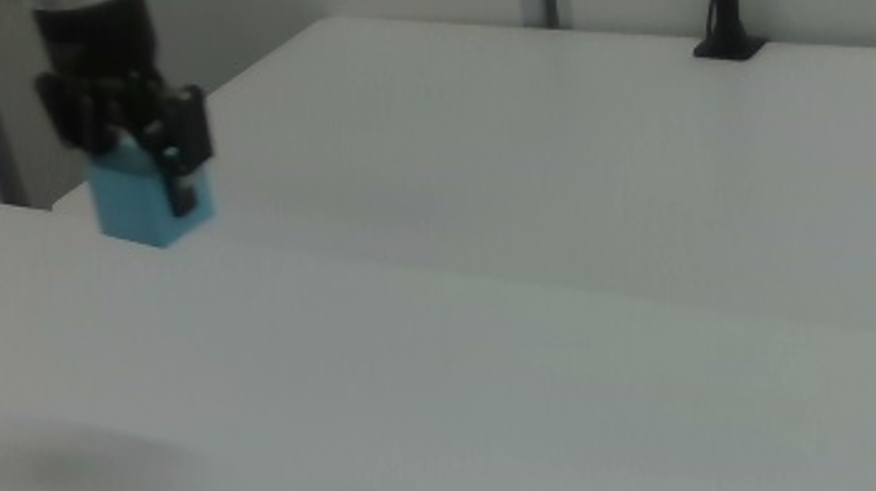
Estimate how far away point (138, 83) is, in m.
1.047
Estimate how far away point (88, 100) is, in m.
1.071
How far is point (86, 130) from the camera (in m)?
1.098
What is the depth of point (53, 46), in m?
1.026
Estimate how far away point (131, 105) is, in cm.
106.3
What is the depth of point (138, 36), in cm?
103.4
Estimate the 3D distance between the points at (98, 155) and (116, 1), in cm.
13.8
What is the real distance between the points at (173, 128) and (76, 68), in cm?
7.5
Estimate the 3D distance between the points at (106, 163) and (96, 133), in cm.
3.4
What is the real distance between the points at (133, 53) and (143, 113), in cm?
4.6
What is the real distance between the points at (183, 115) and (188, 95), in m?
0.014
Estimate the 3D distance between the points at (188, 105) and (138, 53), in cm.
4.8
